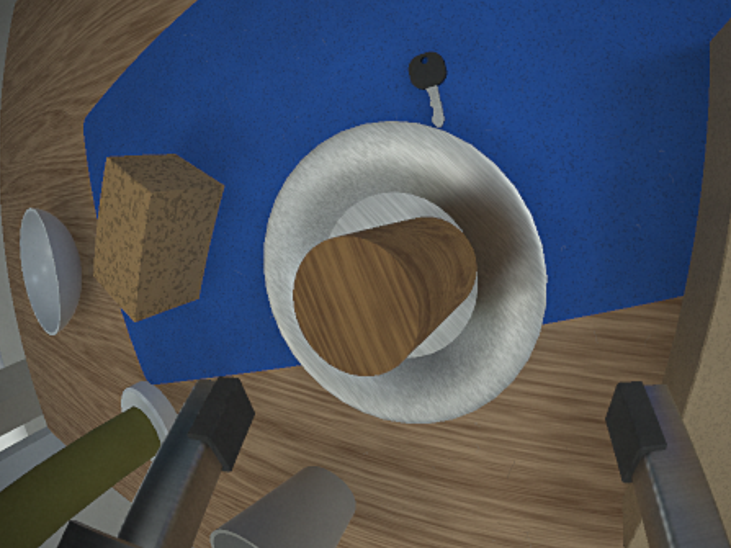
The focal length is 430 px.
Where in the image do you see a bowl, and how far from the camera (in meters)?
(44, 270), 0.437 meters

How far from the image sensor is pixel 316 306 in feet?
0.504

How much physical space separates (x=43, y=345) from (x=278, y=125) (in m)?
0.599

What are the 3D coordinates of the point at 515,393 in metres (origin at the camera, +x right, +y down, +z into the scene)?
(0.078, 0.063, 0.209)

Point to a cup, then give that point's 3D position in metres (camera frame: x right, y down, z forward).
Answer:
[287,537], at (-0.053, 0.154, 0.219)

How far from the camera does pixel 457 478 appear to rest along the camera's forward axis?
0.782 ft

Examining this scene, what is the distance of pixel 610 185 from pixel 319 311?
137 mm

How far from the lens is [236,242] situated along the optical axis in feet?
0.916

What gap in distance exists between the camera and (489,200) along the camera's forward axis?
18.2cm

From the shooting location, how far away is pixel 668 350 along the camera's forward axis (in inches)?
6.54

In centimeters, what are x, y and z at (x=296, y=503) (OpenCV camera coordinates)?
(-5.0, 14.6, 24.8)

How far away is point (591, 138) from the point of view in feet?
0.545

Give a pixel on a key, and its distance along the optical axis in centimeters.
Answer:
(430, 80), 19.4 centimeters

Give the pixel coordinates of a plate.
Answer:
[394,190]

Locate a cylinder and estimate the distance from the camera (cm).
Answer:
(381, 291), 13.9 cm

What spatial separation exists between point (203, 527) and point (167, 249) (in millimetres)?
353

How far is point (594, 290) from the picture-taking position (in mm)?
179

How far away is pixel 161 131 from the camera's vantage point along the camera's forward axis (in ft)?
0.985
